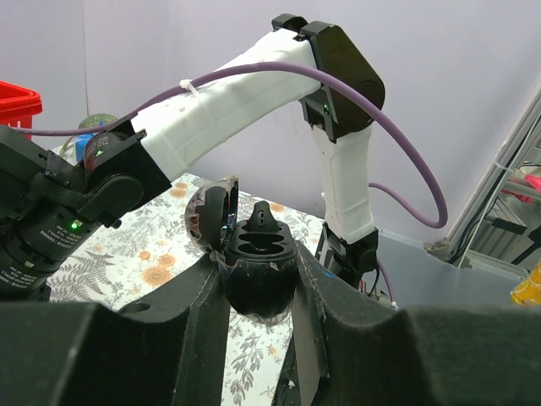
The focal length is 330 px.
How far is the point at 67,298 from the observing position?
0.466 metres

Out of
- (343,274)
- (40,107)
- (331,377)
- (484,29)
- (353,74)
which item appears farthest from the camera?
(484,29)

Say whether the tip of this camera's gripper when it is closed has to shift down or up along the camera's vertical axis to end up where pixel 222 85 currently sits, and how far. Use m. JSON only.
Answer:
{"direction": "up", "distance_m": 0.127}

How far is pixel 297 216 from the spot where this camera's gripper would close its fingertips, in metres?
0.664

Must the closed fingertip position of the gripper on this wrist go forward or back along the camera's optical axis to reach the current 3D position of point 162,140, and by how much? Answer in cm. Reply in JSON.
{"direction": "forward", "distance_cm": 14.2}

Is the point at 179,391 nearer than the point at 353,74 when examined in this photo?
Yes

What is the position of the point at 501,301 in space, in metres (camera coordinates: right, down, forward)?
(0.502, 0.201, 0.690)

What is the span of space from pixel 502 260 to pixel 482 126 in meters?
0.366

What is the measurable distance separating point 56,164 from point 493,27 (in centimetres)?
74.3

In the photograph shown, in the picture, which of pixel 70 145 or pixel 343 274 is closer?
pixel 343 274

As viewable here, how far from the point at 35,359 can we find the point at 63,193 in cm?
28.8

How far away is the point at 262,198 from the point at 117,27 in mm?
559

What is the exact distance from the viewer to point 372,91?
34.0cm

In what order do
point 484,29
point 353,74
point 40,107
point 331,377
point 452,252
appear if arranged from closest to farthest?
point 331,377
point 353,74
point 40,107
point 484,29
point 452,252

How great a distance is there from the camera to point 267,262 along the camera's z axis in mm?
103

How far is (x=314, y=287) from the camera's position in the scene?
0.296ft

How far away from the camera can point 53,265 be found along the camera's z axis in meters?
0.309

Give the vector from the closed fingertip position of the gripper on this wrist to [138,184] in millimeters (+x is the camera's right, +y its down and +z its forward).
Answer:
(-109, -37, 141)

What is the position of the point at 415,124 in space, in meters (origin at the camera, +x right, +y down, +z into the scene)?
(0.330, -0.177, 0.716)

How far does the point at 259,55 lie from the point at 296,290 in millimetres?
261

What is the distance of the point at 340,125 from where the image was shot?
14.25 inches

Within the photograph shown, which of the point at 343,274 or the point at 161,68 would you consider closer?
the point at 343,274

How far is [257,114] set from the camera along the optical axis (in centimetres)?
32.3

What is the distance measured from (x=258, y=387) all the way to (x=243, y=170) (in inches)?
22.36

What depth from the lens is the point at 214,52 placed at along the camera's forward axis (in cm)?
77.3

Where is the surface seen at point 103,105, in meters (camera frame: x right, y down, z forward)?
(-0.450, -0.283, 0.923)

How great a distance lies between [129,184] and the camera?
11.25 inches
